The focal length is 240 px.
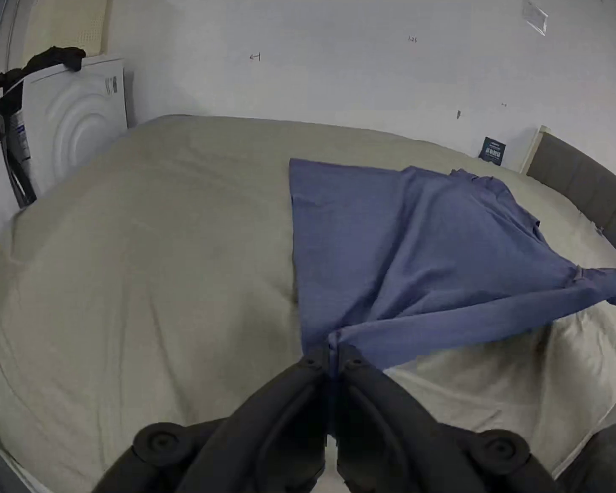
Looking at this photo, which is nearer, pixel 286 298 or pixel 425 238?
pixel 286 298

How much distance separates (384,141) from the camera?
0.78 m

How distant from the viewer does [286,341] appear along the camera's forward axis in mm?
197

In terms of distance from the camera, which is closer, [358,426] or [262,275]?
[358,426]

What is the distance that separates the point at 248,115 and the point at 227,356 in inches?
40.39

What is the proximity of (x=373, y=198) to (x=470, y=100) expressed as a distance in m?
1.02

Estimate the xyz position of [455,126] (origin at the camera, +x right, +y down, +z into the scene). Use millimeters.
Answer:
(713, -604, 938)

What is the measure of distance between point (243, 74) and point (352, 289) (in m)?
1.01

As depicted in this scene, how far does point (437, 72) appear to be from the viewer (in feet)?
2.55

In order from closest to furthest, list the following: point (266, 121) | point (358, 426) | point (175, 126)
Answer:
point (358, 426) → point (175, 126) → point (266, 121)

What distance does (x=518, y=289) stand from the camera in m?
0.26

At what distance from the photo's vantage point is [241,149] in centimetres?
52.8

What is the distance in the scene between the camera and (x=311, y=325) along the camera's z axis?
0.21m

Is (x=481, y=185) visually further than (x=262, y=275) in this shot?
Yes

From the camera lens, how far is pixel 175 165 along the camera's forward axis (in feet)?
1.44

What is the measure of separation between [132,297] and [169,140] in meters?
0.54

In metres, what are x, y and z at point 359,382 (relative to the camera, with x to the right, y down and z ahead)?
(0.017, 0.048, 0.075)

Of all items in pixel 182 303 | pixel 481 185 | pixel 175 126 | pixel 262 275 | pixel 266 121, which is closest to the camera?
pixel 182 303

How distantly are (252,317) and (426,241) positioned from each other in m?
0.25

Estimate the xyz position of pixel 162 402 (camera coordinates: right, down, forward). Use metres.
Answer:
(-0.117, 0.120, 0.141)

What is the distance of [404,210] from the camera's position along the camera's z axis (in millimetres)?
368

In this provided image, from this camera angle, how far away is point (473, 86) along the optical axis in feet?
2.60

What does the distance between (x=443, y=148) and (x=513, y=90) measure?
600 millimetres
